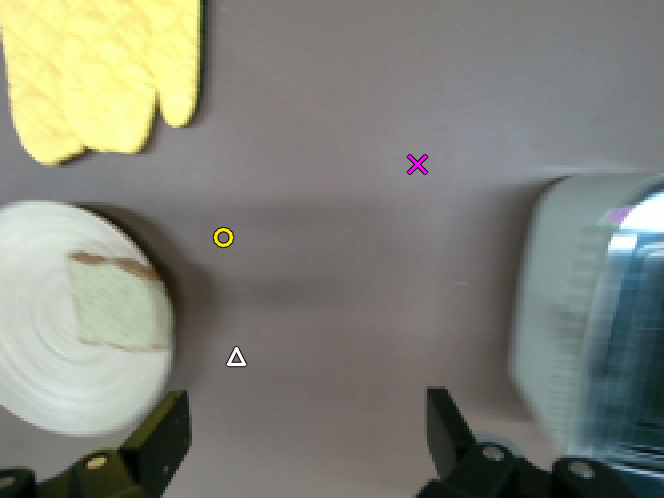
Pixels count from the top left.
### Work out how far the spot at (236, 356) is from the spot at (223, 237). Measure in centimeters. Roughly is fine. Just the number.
15

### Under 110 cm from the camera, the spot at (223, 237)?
Yep

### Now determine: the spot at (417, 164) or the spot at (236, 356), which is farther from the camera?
spot at (236, 356)

